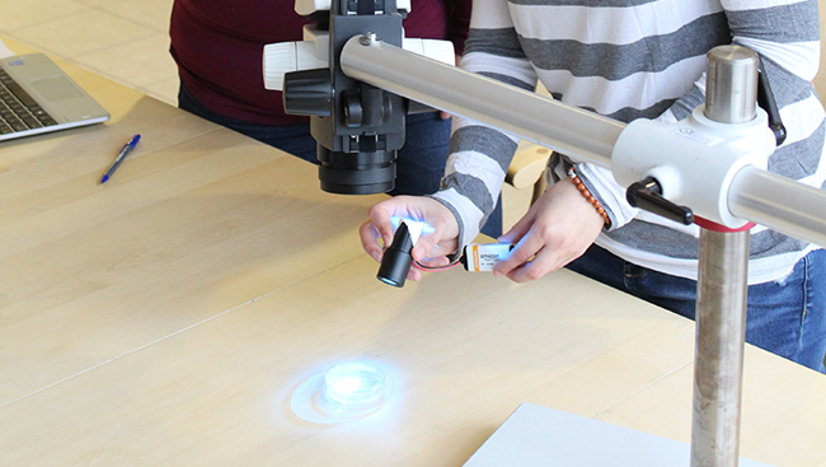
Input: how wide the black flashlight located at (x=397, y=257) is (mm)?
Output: 26mm.
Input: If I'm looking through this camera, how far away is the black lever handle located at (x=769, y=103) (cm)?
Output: 88.5cm.
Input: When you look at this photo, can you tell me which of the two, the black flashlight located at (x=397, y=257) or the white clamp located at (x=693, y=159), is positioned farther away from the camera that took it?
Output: The black flashlight.
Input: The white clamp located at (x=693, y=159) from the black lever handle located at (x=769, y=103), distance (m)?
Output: 0.102m.
